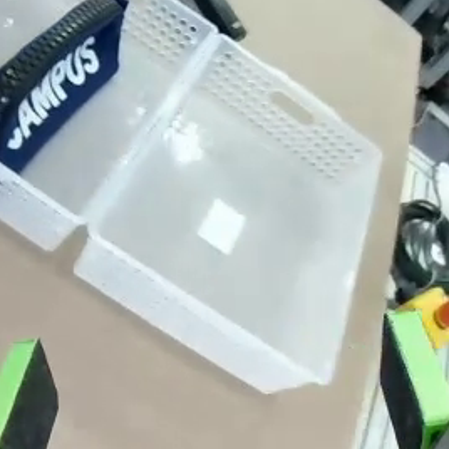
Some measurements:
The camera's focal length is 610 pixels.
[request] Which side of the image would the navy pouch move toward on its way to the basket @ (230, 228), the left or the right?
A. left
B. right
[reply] B
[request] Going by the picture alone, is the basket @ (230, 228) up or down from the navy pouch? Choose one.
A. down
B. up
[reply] A
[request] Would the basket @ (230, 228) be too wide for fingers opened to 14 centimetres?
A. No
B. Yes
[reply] B
